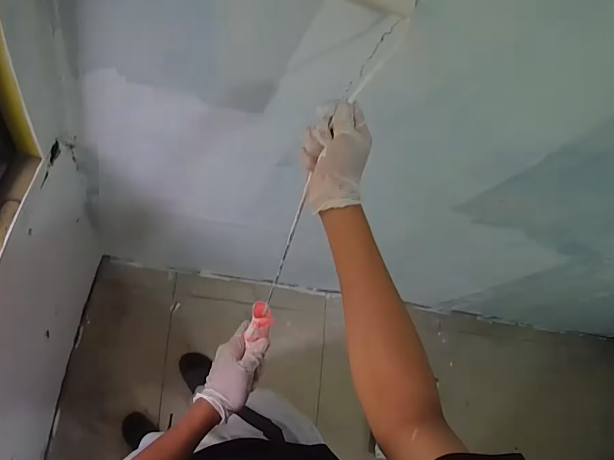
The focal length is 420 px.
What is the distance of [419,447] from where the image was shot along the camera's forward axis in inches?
13.45

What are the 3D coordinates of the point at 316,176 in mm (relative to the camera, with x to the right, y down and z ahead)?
(11, -60, 469)

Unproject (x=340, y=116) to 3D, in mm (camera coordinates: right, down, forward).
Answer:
(41, -133, 479)

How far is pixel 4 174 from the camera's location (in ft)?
2.00

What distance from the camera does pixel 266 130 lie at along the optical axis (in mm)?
738

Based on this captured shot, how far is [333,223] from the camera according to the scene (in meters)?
0.47

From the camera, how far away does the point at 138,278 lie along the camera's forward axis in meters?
1.43

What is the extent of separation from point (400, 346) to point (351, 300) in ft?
0.25

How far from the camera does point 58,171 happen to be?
75.3 cm

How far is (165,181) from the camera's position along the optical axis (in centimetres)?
91.9

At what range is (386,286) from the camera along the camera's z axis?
455mm

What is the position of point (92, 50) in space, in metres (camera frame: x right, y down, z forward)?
(-0.308, -0.283, 0.531)

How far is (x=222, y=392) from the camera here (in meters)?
0.51

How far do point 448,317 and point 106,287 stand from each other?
1.58 m
